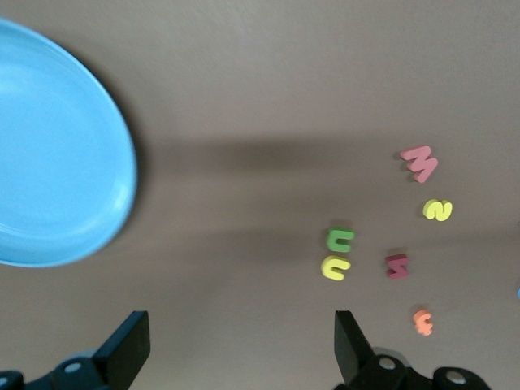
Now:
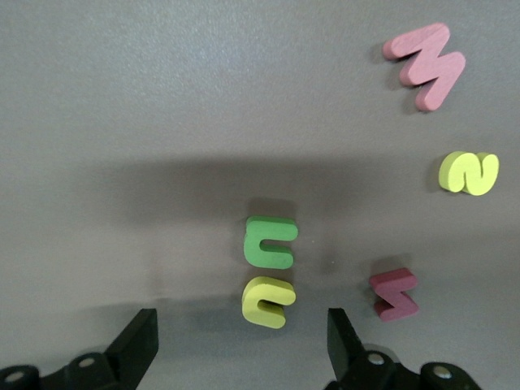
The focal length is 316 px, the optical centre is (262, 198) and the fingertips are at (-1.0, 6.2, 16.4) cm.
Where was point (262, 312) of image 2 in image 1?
[332, 272]
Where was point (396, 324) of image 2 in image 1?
[397, 281]
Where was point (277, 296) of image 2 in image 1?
[340, 265]
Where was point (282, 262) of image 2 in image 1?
[345, 248]
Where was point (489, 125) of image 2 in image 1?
[449, 188]
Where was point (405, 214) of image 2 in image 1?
[405, 227]
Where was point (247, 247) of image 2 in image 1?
[329, 242]
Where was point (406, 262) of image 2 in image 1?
[404, 250]
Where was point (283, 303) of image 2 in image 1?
[343, 268]
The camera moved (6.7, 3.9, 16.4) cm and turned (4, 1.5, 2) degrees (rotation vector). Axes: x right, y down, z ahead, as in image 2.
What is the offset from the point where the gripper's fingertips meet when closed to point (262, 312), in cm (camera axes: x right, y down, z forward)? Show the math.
In image 1: (332, 272)
Lens distortion: small
With the camera's turn undone = (332, 272) rotated by (-4, -1.5, -2) degrees = (328, 293)
Parallax in x = 328 - 262 = 66 px
Pixels from centre = 328 - 262 = 66 px
Depth = (focal length * move right - pixels from centre * move ahead) / parallax = (316 * 6.7 - 66 * 16.4) / 66 = (2117.2 - 1082.4) / 66 = 1034.8 / 66 = 15.7 cm
Right of the camera = (x - centre x) * depth / focal length = (262 - 262) * 15.7 / 316 = 0.0 cm
Down from the camera = (y - centre y) * depth / focal length = (312 - 198) * 15.7 / 316 = 5.7 cm
Offset = (right, down, depth) - fingertips = (0.0, 5.7, 15.7) - (-1.0, 6.2, 16.4) = (1.0, -0.5, -0.7) cm
Is that point where the fingertips would close? yes
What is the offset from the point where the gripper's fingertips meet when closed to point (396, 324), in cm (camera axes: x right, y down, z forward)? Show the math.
In image 1: (397, 281)
Lens distortion: small
With the camera's turn undone = (397, 281) rotated by (-4, -1.5, -2) degrees = (393, 299)
Parallax in y = 299 - 324 = -25 px
Pixels from centre = 299 - 198 = 101 px
Depth = (focal length * move down - pixels from centre * move ahead) / parallax = (316 * 3.9 - 101 * 16.4) / (-25) = (1232.4 - 1656.4) / (-25) = -424 / (-25) = 17.0 cm
Right of the camera = (x - centre x) * depth / focal length = (396 - 262) * 17.0 / 316 = 7.2 cm
Down from the camera = (y - centre y) * depth / focal length = (324 - 198) * 17.0 / 316 = 6.8 cm
Offset = (right, down, depth) - fingertips = (7.2, 6.8, 17.0) - (-1.0, 6.2, 16.4) = (8.2, 0.6, 0.6) cm
Is that point where the fingertips would close? no
